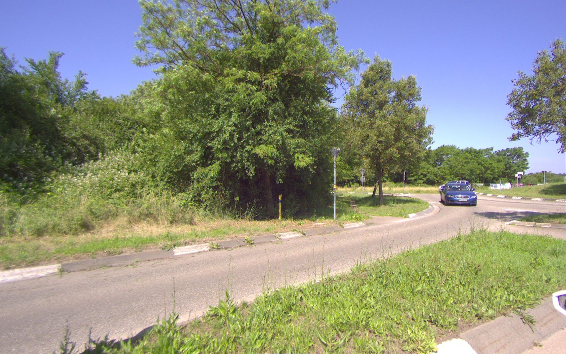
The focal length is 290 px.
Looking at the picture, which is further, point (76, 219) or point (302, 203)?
point (302, 203)

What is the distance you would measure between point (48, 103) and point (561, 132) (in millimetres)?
21223

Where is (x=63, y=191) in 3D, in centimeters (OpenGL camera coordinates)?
(-772, -40, -1009)

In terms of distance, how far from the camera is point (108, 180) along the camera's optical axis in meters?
11.0

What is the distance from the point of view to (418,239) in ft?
24.8

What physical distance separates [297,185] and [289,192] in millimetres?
984

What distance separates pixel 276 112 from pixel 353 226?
4916 mm

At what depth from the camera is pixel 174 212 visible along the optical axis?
960cm

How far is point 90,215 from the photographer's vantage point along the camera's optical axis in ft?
28.5

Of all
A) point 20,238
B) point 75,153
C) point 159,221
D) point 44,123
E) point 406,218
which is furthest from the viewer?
point 75,153

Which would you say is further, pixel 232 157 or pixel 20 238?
pixel 232 157

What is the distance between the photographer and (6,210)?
25.3ft

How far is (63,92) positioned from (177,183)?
1051 cm

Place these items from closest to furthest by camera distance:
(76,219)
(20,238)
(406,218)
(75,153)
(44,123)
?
(20,238), (76,219), (406,218), (44,123), (75,153)

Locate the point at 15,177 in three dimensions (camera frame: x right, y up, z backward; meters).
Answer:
(-10.26, 0.06, -11.05)

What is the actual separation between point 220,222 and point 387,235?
5203 millimetres

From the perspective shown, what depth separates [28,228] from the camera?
7.39m

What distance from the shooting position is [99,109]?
58.5 feet

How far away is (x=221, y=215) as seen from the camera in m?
11.0

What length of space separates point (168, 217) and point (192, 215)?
1575mm

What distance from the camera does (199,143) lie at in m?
10.5

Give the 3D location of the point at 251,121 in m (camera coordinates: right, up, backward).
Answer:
(-1.34, 2.18, -11.37)

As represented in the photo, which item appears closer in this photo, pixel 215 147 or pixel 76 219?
pixel 76 219
